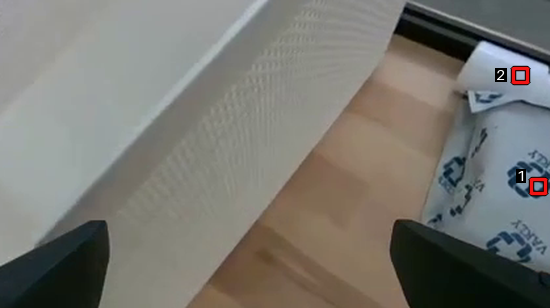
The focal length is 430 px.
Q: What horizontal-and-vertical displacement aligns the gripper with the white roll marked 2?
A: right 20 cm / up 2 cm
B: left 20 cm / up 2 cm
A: A
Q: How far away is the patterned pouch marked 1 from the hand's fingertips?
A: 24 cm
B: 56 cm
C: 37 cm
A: A
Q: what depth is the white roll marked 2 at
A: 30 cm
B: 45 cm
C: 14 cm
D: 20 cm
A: A
